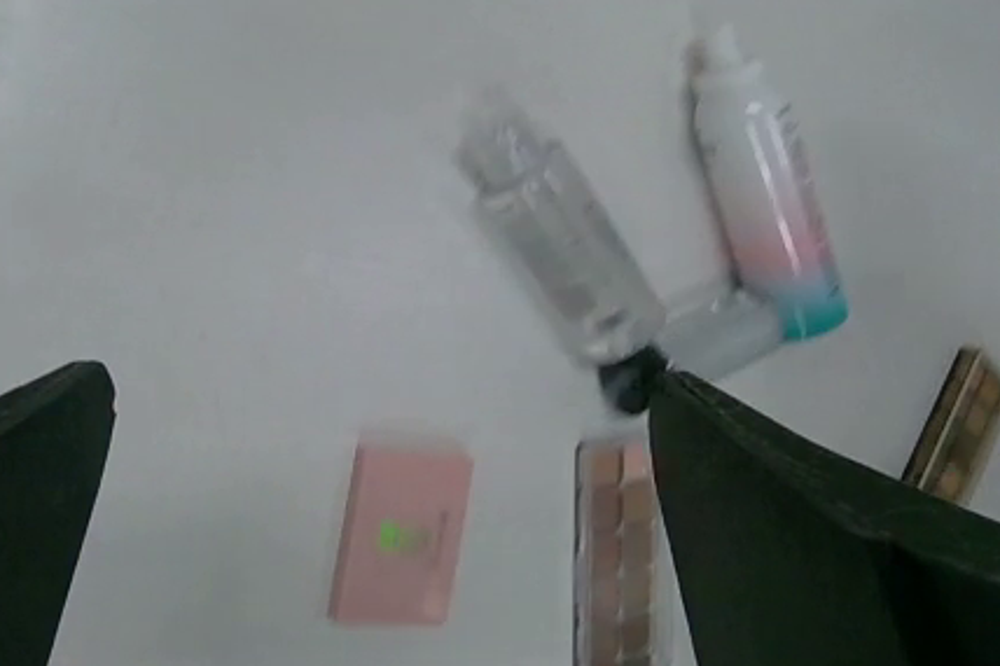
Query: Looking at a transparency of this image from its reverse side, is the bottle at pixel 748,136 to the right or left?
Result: left
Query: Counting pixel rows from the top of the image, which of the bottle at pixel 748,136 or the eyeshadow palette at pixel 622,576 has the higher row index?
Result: the eyeshadow palette
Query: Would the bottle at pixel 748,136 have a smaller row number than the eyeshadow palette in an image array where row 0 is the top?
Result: yes
